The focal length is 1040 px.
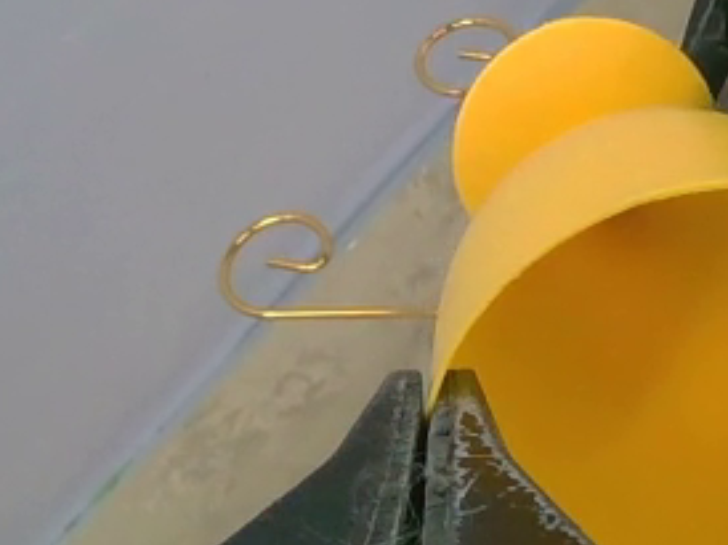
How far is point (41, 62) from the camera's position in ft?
1.983

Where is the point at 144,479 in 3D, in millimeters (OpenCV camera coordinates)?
(-153, 146, 765)

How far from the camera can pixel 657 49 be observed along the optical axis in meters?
0.267

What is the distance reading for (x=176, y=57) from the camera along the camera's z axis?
0.672m

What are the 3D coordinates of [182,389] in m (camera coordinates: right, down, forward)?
(-0.132, 0.086, 0.793)

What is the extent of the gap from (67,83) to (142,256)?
5.57 inches

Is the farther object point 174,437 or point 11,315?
point 174,437

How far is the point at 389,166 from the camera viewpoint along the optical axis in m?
0.873

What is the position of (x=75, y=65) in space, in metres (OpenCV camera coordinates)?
(-0.167, -0.122, 0.621)

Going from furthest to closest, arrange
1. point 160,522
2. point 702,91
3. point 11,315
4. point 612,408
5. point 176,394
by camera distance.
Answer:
point 176,394 → point 160,522 → point 11,315 → point 702,91 → point 612,408

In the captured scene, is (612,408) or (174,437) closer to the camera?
(612,408)

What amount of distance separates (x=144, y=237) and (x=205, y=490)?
18.1 centimetres

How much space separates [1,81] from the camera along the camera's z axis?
592 mm

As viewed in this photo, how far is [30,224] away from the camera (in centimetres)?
64.6

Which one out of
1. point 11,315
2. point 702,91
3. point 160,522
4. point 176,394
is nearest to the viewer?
point 702,91

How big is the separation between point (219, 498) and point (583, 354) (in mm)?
571

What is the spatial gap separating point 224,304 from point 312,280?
7.2cm

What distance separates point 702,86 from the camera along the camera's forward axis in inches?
10.63

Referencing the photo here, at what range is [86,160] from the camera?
656mm

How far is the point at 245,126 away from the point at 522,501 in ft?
2.187

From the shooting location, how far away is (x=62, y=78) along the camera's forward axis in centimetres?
61.9

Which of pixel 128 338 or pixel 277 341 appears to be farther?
pixel 277 341

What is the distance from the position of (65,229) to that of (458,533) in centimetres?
61.0
